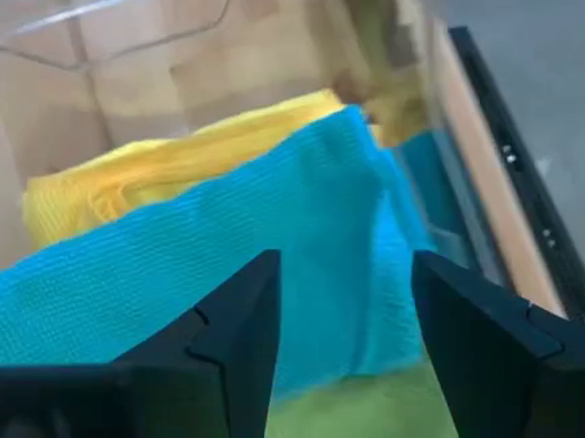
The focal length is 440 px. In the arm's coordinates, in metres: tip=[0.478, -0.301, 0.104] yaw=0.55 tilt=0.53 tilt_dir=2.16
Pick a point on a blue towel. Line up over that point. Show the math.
Blue towel: at (316, 202)
Going straight down, the gripper lands at: (351, 270)
Error right in the image ~ -0.012 m
Error up in the image ~ 0.022 m
Image right, in the arm's axes = (cos(yaw), sin(yaw)) = (cos(0.55), sin(0.55)) = (0.853, 0.523)
Image up, in the arm's axes = (-sin(yaw), cos(yaw)) = (-0.523, 0.853)
Move = error right * image right + error up * image up = -0.012 * (0.853, 0.523) + 0.022 * (-0.523, 0.853) = (-0.022, 0.012) m
New position = tip + move = (0.478, -0.301) + (-0.022, 0.012) = (0.456, -0.289) m
Distance to move = sqrt((-0.022)**2 + 0.012**2) = 0.025 m
Lined up already (within 0.02 m)? 0.025 >= 0.02, so no
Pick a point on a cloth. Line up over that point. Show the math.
Cloth: at (77, 200)
Going straight down, the gripper lands at: (351, 270)
Error right in the image ~ -0.102 m
Error up in the image ~ 0.025 m
Image right, in the arm's axes = (cos(yaw), sin(yaw)) = (cos(0.55), sin(0.55)) = (0.853, 0.523)
Image up, in the arm's axes = (-sin(yaw), cos(yaw)) = (-0.523, 0.853)
Move = error right * image right + error up * image up = -0.102 * (0.853, 0.523) + 0.025 * (-0.523, 0.853) = (-0.100, -0.032) m
New position = tip + move = (0.478, -0.301) + (-0.100, -0.032) = (0.378, -0.333) m
Distance to move = sqrt((-0.100)**2 + (-0.032)**2) = 0.105 m
Lined up already (within 0.02 m)? 0.105 >= 0.02, so no
